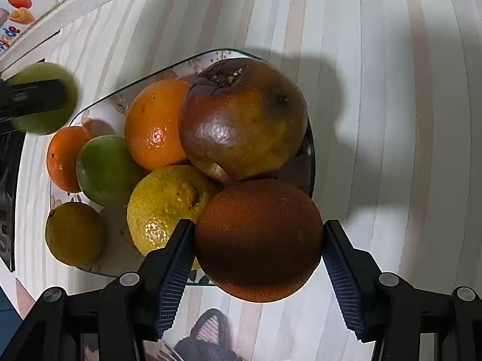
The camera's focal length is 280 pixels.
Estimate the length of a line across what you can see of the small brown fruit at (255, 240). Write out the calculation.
True span ≈ 4.8 cm
Edge pixels: (194, 240), (322, 240)
Span in pixels = 322 − 194 = 128 px
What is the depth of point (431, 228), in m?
0.138
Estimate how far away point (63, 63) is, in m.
0.337
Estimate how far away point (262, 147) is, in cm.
11.8
